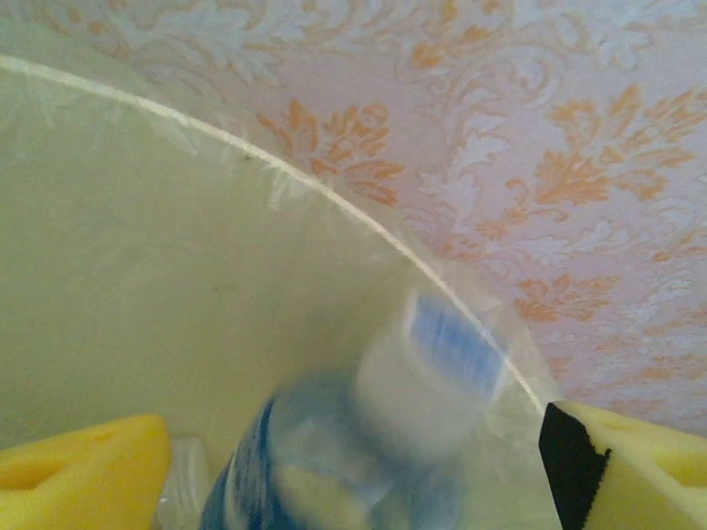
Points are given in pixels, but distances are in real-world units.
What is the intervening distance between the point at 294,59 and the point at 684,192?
13.9 cm

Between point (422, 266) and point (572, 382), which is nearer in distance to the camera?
point (422, 266)

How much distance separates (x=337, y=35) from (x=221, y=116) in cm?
4.2

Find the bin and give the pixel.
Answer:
[133,276]

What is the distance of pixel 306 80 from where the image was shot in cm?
11.7

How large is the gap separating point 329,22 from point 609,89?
0.08 meters

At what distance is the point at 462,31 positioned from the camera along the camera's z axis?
4.15 inches

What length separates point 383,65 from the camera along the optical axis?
0.371ft

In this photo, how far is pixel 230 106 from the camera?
0.405 ft

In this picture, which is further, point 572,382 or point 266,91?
point 572,382

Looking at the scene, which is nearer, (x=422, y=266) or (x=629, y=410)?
(x=422, y=266)

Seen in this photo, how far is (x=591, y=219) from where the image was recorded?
0.16m

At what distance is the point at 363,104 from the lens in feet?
0.40

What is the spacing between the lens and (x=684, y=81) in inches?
4.54

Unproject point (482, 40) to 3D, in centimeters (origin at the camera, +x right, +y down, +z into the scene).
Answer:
(3.3, -5.6, 10.7)

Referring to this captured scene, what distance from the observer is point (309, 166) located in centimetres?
14.2

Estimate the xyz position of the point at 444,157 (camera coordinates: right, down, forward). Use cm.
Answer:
(3.1, -3.5, 13.8)

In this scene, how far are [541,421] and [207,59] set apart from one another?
0.14 m
